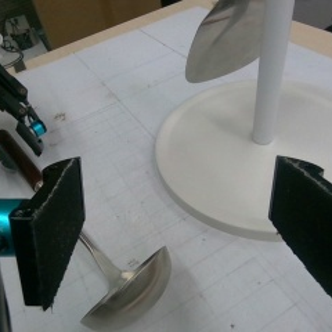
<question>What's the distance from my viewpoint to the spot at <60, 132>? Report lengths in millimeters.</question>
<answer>roughly 368 mm</answer>
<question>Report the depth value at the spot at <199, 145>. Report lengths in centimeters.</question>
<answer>roughly 30.2 cm</answer>
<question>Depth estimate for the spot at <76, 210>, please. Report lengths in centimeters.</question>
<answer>roughly 9.4 cm</answer>
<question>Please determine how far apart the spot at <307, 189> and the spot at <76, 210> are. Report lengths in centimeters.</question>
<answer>roughly 6.9 cm</answer>
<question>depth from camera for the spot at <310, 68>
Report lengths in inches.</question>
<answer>roughly 15.2 in</answer>
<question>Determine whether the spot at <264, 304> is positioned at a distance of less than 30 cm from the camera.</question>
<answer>yes</answer>
